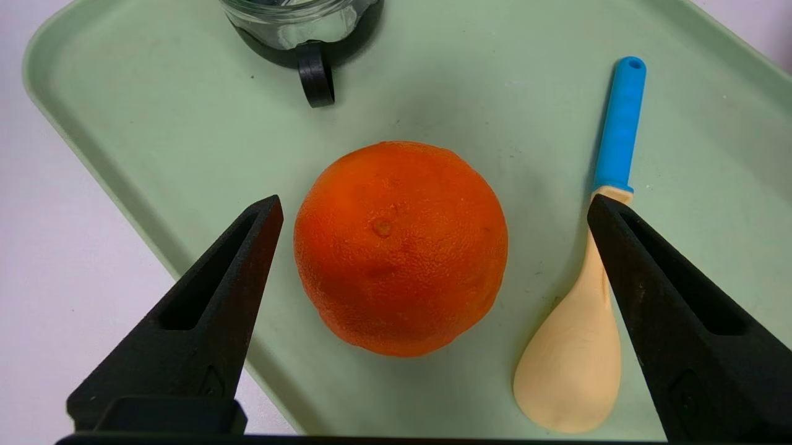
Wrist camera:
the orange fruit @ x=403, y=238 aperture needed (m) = 0.07
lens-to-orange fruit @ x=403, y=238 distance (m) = 0.11
